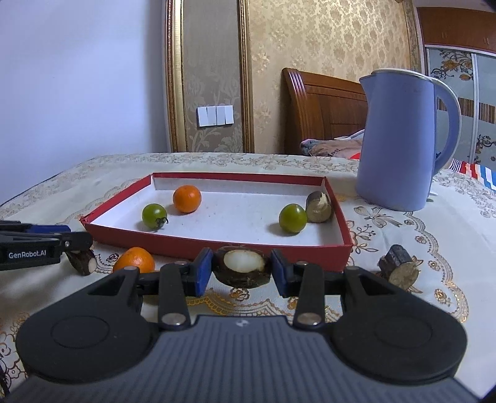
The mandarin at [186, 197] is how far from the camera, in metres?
0.321 metres
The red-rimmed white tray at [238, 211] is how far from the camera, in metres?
0.330 metres
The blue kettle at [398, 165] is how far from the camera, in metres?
0.301 metres
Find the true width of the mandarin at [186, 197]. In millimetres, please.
42 millimetres
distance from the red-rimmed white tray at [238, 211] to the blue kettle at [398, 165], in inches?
10.4 inches
